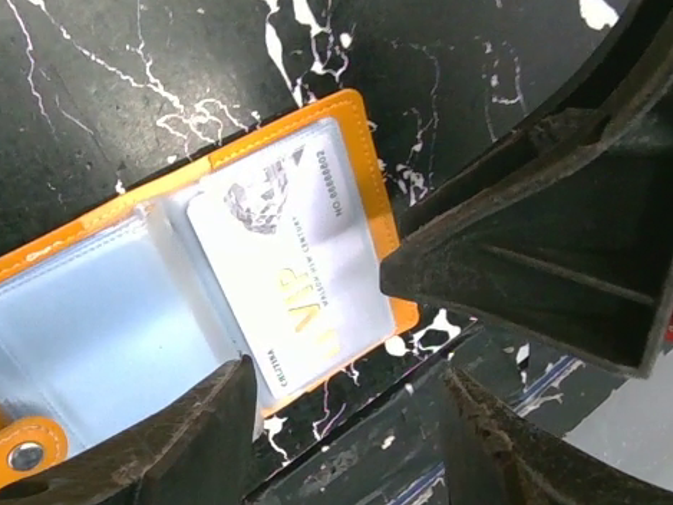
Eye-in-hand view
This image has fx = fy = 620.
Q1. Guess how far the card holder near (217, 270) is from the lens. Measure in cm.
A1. 20.3 cm

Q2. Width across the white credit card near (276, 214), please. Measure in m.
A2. 0.058 m

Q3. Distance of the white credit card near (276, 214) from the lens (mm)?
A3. 207 mm

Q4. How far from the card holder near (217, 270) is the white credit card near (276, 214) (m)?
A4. 0.027 m

